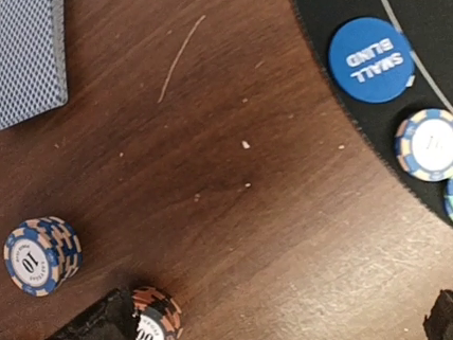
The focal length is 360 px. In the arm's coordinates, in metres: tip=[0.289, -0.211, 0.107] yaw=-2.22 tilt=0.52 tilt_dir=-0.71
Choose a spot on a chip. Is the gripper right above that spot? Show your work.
Chip: at (430, 139)
Spot straight below the gripper: (276, 245)
Gap right in the picture ≈ 0.083 m
Gap up in the picture ≈ 0.057 m
Picture right, in the arm's axes = (cos(yaw), sin(yaw)) = (cos(-2.22), sin(-2.22)) = (-0.605, -0.797)
Picture up, in the arm's axes = (-sin(yaw), cos(yaw)) = (0.797, -0.605)
Move = gap right * picture right + gap up * picture up = 0.083 * (-0.605, -0.797) + 0.057 * (0.797, -0.605) = (-0.005, -0.101) m
Goal = tip + move = (0.289, -0.211) + (-0.005, -0.101) = (0.284, -0.312) m
Length of the move = sqrt((-0.005)^2 + (-0.101)^2) = 0.101 m
Lined up (within 0.02 m)? 0.101 >= 0.02, so no
